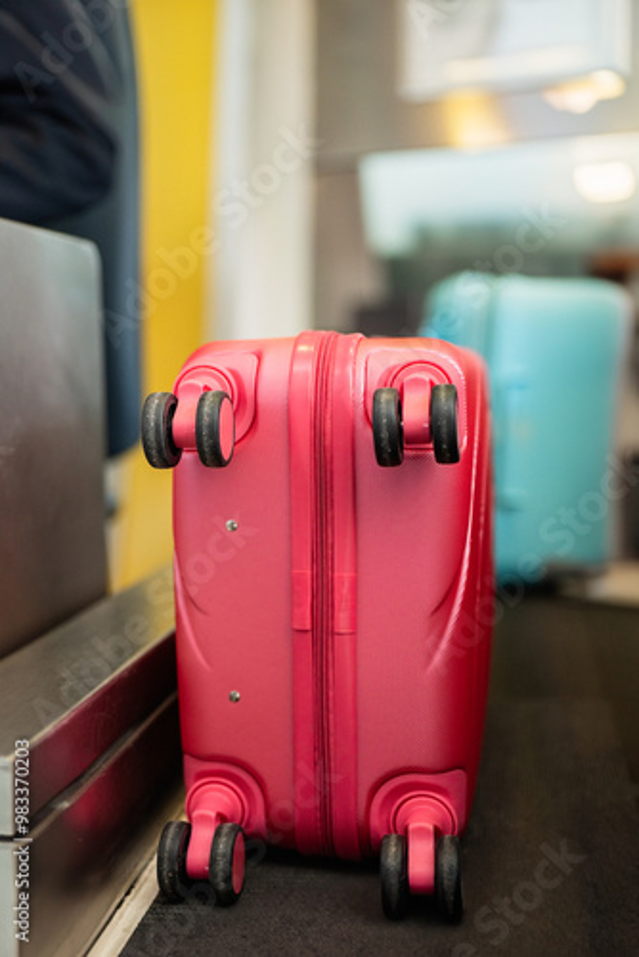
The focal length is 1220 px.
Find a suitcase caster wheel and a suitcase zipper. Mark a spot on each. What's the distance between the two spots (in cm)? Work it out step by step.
Suitcase caster wheel: at (448, 879), depth: about 87.7 cm
Suitcase zipper: at (322, 590), depth: about 91.7 cm
Gap in the image plane: about 22.3 cm
Depth gap = 91.7 - 87.7 = 4.0 cm
Straight-line distance = sqrt(gap in the image plane^2 + depth gap^2) = sqrt(22.3^2 + 4.0^2) = 22.7 cm
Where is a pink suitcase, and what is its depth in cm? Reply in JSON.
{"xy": [326, 603], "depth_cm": 91.8}
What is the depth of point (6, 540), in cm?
100.3
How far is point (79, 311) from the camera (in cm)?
114.8
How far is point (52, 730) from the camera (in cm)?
85.5
